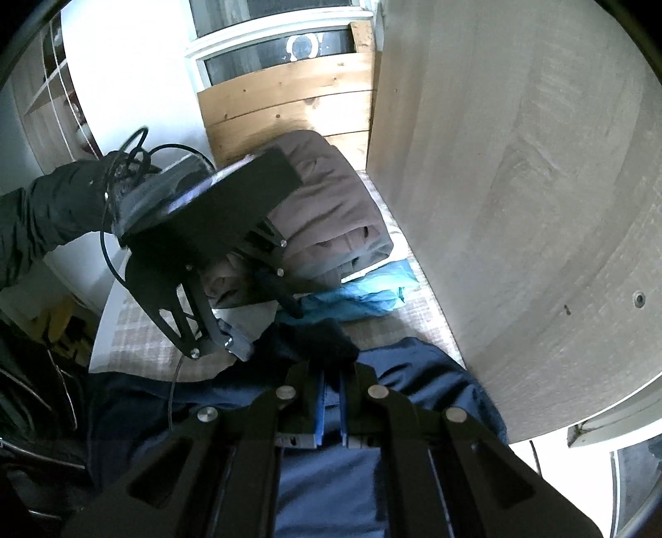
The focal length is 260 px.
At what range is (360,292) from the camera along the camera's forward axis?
0.281 meters

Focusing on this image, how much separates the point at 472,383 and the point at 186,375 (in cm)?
32.6

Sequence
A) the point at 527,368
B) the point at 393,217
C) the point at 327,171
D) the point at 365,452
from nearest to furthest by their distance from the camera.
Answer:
1. the point at 527,368
2. the point at 365,452
3. the point at 327,171
4. the point at 393,217

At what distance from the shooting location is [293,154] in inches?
12.21

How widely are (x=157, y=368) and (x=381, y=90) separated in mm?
557

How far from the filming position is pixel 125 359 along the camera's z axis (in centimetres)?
28.2

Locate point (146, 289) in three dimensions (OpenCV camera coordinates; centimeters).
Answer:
(-9.4, 0.7, 10.4)

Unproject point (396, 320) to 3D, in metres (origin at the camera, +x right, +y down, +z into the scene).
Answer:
(0.074, 0.052, 0.289)

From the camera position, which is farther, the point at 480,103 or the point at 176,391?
the point at 176,391

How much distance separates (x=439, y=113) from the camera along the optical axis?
218 millimetres

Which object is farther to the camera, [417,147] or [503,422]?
[417,147]

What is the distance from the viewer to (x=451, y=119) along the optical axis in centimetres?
20.1

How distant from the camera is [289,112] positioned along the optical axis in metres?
0.429

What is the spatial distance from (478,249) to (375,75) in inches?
15.80

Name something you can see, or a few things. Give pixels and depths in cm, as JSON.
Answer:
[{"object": "wooden panel wall", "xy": [517, 186], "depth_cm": 14.4}, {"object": "folded brown garment", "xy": [331, 215], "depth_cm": 23.9}, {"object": "wooden headboard", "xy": [289, 108], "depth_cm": 42.2}, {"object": "light blue cloth", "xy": [364, 294], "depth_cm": 28.4}]

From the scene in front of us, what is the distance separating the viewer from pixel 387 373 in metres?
0.230

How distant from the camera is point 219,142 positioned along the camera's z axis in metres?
0.456

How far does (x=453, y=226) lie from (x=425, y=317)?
0.111 m
